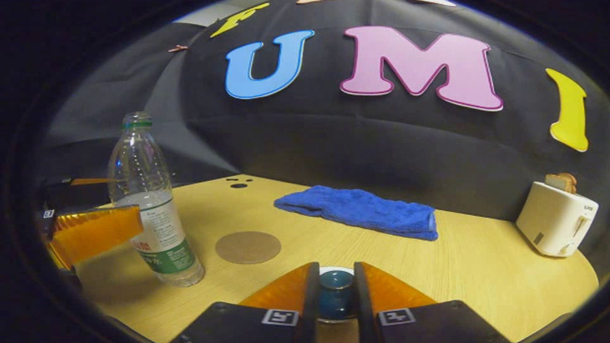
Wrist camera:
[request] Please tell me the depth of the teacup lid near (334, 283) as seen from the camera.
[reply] 109 mm
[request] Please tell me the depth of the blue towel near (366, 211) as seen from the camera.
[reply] 421 mm
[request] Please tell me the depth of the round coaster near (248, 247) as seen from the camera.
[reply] 289 mm
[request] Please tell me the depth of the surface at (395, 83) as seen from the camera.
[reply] 414 mm
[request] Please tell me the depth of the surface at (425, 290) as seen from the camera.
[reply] 170 mm
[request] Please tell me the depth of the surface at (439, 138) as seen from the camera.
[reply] 396 mm
